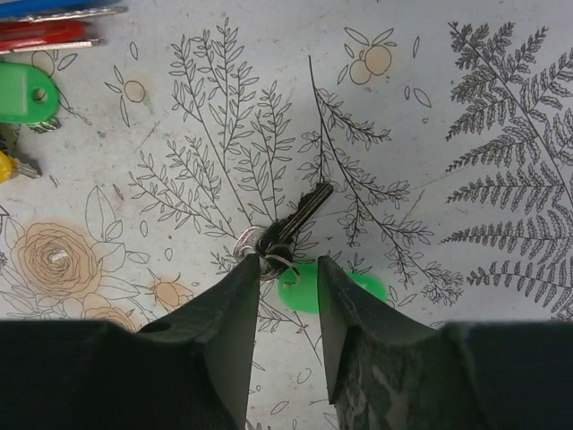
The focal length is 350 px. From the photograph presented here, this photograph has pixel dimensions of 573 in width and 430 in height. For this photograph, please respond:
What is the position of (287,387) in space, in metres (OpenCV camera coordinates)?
(-0.001, 0.086, 0.178)

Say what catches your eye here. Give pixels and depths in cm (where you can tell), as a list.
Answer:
- green key (300, 215): 14.7 cm
- keyring (22, 90)

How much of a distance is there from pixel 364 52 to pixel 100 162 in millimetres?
114

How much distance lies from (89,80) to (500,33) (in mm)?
153

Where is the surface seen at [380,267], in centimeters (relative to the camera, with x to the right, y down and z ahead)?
(4.0, 2.1, 15.4)

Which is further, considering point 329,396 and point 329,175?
point 329,175

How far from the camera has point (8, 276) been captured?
0.541 ft

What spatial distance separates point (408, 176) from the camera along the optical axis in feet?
0.461

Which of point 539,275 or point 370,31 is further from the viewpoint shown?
point 539,275

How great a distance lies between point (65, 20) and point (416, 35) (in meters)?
0.127

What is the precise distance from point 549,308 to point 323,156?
0.123 m

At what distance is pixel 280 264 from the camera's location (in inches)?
6.05

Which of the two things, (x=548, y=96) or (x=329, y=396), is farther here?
(x=548, y=96)

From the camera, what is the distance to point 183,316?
0.264 ft

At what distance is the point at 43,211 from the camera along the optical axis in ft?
0.504

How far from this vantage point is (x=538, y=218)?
0.470ft

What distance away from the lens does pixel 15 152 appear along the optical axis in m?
0.145

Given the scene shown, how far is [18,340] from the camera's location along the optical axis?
0.033 m
